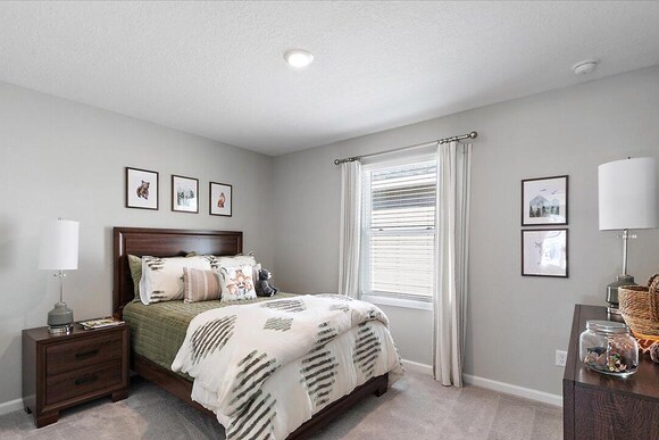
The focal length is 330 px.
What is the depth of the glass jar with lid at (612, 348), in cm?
103.0
